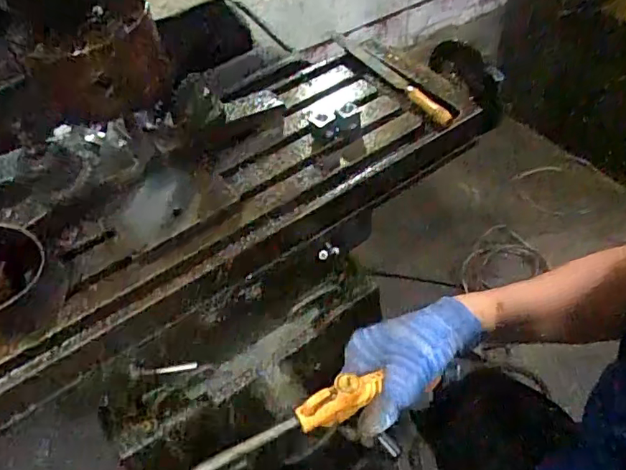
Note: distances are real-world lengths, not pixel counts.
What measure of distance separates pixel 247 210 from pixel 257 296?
0.340ft

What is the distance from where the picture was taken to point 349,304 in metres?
0.77

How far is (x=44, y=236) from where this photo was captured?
585 mm

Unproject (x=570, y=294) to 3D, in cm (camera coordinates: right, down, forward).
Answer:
(21.2, 4.9, 42.9)

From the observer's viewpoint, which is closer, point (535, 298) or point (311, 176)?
point (535, 298)

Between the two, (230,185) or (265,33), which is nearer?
(230,185)

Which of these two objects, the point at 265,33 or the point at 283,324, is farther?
the point at 265,33

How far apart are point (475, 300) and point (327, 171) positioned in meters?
0.28

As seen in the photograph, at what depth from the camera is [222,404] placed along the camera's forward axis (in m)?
0.67

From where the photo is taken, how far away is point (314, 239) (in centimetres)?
64.4

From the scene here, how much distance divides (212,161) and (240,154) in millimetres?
35

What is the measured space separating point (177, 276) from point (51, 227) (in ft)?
0.47

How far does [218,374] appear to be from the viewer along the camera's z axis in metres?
0.67

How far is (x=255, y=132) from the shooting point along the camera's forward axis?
27.27 inches

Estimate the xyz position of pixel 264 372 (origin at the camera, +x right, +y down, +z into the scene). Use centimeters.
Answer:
(-6.0, 17.1, 67.7)

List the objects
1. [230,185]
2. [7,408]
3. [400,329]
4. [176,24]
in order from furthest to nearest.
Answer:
[176,24]
[230,185]
[7,408]
[400,329]

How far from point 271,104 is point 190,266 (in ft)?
0.78

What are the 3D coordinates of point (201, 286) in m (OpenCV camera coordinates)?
(-0.120, 0.055, 0.592)

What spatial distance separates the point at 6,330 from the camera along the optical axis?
542mm

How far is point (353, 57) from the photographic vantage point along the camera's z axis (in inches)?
31.51

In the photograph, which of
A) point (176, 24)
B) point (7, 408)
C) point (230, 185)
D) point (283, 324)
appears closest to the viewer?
point (7, 408)

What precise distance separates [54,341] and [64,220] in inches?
5.08

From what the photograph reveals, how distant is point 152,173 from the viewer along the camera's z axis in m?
0.63
